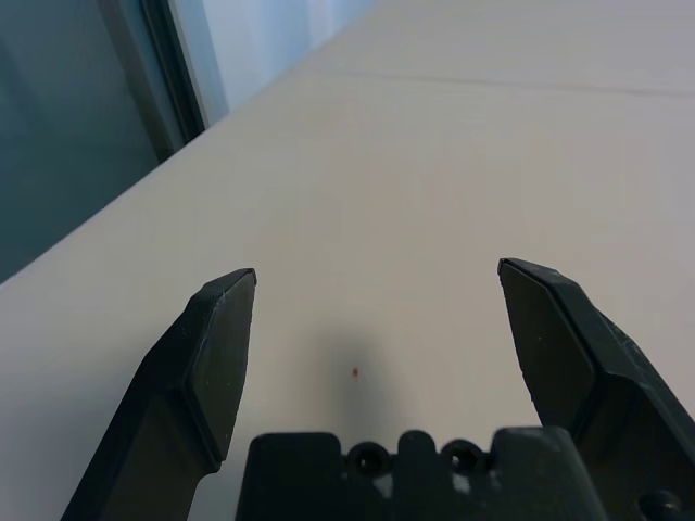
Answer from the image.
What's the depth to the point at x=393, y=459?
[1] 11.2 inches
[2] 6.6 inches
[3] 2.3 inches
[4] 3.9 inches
[3] 2.3 inches
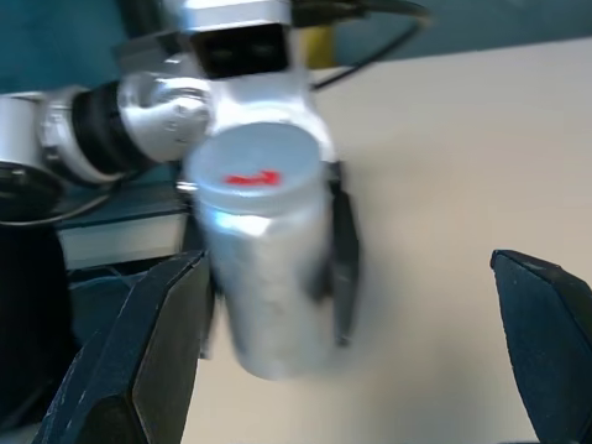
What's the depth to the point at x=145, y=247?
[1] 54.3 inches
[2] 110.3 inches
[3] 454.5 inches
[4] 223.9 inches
[1] 54.3 inches
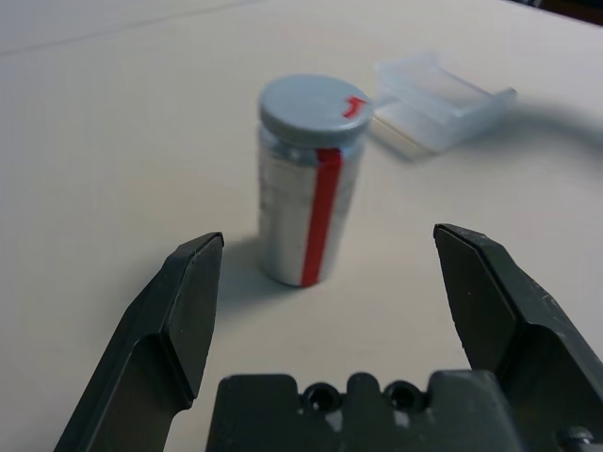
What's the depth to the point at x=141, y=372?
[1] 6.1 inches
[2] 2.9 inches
[2] 2.9 inches
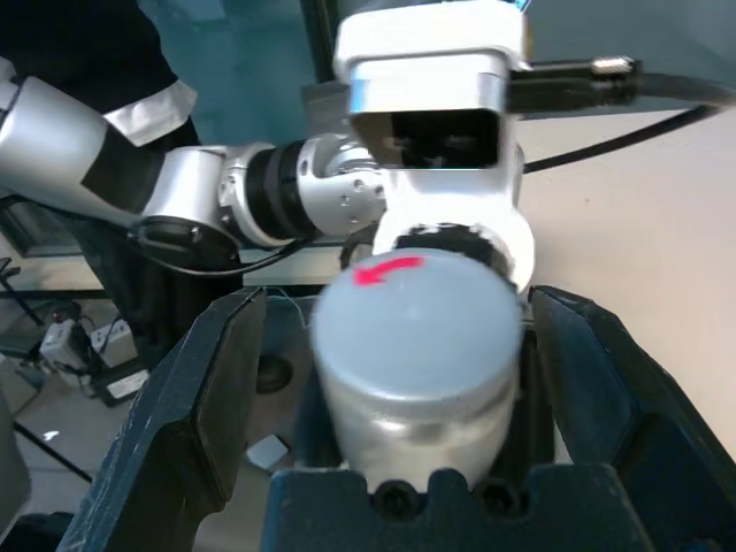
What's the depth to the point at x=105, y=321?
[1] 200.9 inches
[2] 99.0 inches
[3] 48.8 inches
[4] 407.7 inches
[3] 48.8 inches
